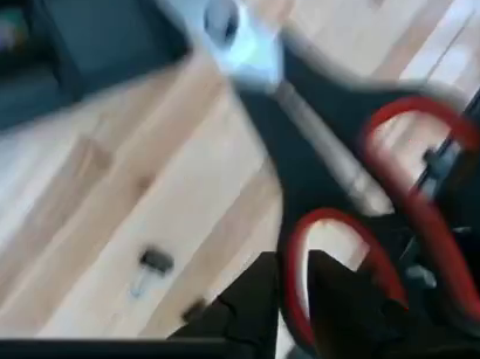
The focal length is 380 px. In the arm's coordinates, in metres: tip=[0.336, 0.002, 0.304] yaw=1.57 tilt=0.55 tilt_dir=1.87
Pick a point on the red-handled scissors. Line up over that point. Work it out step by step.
Red-handled scissors: pixel (417, 212)
Going straight down, the gripper lands at: (112, 172)
Error right in the picture ≈ 0.020 m
Error up in the picture ≈ 0.019 m (measured parallel to the ground, though from here the point appears below the landing spot)
Picture right, in the arm's axes = (cos(yaw), sin(yaw)) = (cos(1.57), sin(1.57)) = (0.001, 1.000)
Picture up, in the arm's axes = (-sin(yaw), cos(yaw)) = (-1.000, 0.001)
Move = error right × picture right + error up × picture up = 0.020 × (0.001, 1.000) + 0.019 × (-1.000, 0.001) = (-0.019, 0.020) m
New position = tip + move = (0.336, 0.002) + (-0.019, 0.020) = (0.317, 0.022) m
Length of the move = √((-0.019)² + 0.020²) = 0.028 m
Already lined up (within 0.02 m)? 0.028 ≥ 0.02, so no
